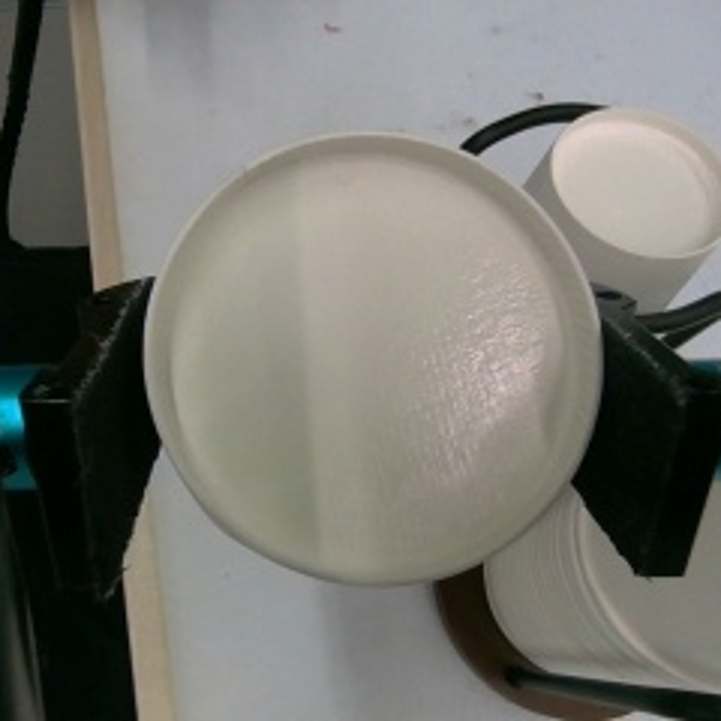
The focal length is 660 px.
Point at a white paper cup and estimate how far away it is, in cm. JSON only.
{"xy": [632, 181], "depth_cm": 18.6}
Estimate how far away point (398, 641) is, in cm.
27.0
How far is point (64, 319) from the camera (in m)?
0.47
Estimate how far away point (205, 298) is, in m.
0.10
